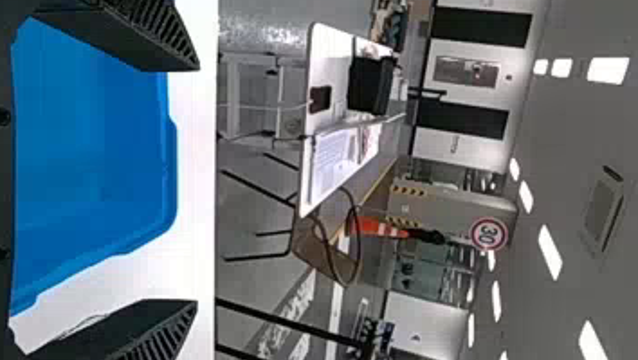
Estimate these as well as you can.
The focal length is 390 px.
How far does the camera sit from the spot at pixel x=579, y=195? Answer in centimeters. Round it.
It's about 450 cm away.

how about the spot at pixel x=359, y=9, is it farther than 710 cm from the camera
No

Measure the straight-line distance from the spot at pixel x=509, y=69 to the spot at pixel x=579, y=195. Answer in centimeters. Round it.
approx 551 cm

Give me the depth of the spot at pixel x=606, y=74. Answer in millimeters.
Roughly 4419 mm from the viewpoint.

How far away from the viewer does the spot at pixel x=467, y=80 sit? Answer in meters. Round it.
9.47 m.

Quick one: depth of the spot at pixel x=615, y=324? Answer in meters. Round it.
3.07 m or so.

